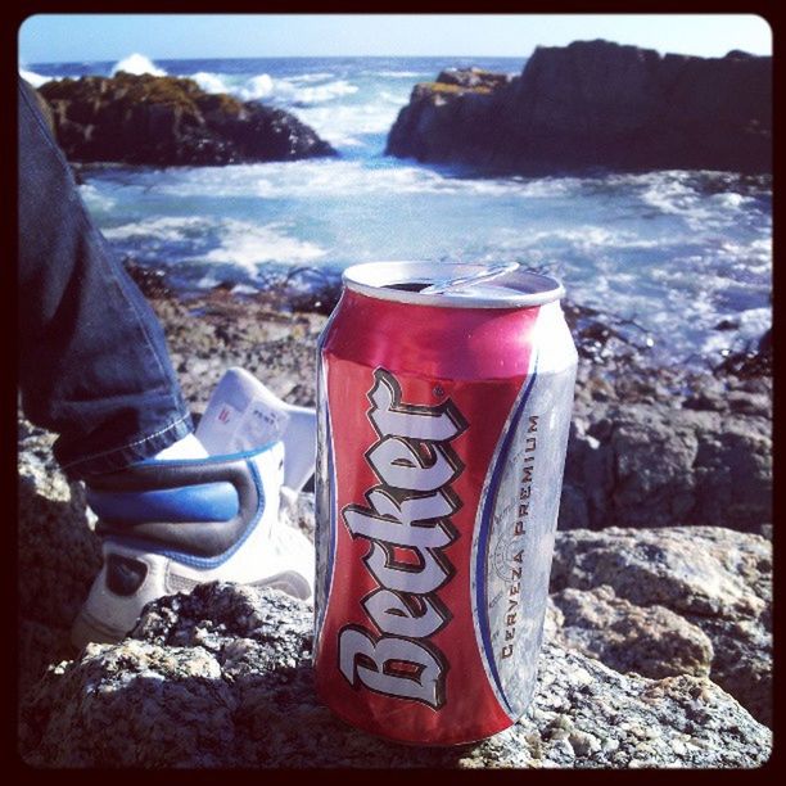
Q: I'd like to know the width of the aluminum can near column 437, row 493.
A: It measures about 2.4 inches.
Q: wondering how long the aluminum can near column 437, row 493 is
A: Looks like 4.8 inches.
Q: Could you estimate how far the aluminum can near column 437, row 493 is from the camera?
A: The aluminum can near column 437, row 493 sits about 12.7 inches away.
